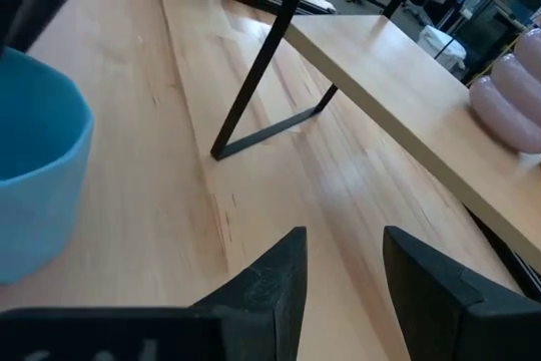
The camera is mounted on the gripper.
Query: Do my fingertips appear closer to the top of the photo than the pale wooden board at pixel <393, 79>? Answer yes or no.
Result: No
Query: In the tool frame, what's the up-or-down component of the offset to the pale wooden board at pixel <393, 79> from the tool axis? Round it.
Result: Up 4cm
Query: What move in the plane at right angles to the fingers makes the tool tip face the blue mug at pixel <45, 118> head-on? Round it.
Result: Left 16cm, then up 3cm
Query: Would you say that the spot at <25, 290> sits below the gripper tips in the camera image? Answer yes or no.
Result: Yes
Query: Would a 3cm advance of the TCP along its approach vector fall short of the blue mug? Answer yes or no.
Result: Yes
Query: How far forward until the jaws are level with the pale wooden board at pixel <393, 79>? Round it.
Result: 17cm
